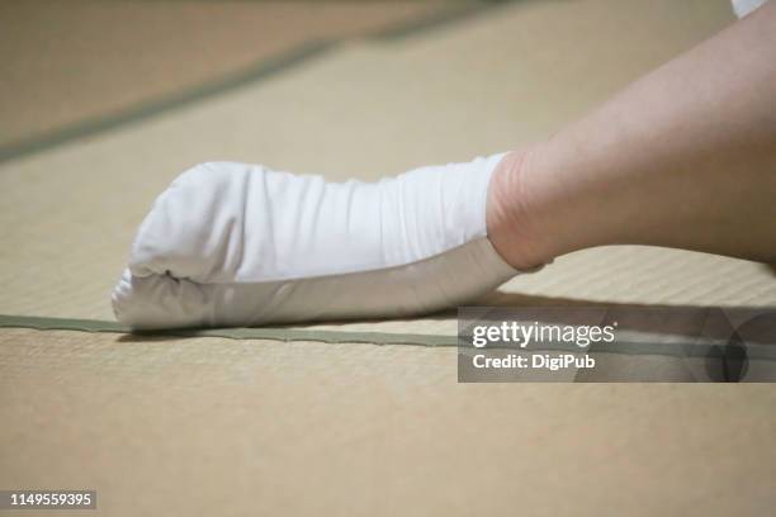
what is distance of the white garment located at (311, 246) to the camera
Roughly 88.1 centimetres from the viewpoint.
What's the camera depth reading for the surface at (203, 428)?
The camera is 79.3 centimetres from the surface at (203, 428).
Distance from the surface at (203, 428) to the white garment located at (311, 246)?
I get 14.2 centimetres.
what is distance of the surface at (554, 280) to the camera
Looks like 95.9 centimetres.
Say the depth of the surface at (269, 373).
The depth is 84.6 centimetres.
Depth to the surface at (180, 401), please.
That's 82.0 centimetres.
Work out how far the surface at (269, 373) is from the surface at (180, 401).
Roughly 5.5 centimetres.
